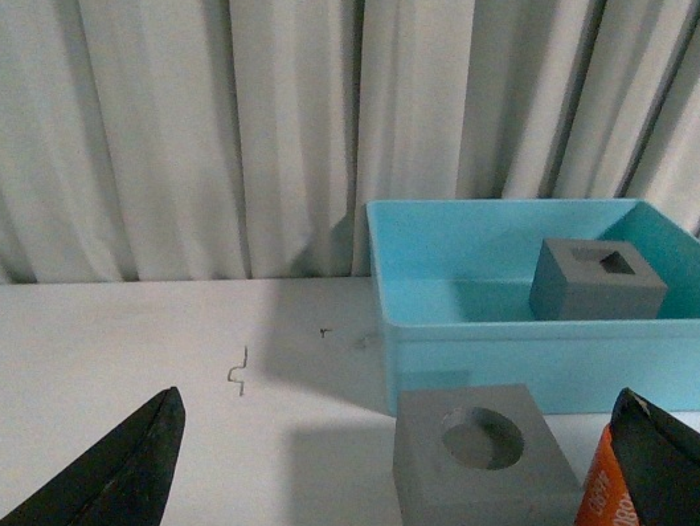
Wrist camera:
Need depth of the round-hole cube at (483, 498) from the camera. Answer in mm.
The round-hole cube at (483, 498) is at a depth of 283 millimetres.
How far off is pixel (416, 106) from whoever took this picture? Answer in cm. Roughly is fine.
In this image, the depth of pixel (416, 106) is roughly 53 centimetres.
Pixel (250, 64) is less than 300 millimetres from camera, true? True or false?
false
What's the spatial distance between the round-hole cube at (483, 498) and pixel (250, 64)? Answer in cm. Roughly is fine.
The segment joining the round-hole cube at (483, 498) and pixel (250, 64) has a length of 41 centimetres.
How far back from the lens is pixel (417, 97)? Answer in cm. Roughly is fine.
In this image, the depth of pixel (417, 97) is roughly 52 centimetres.
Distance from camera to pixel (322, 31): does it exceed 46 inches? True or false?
false
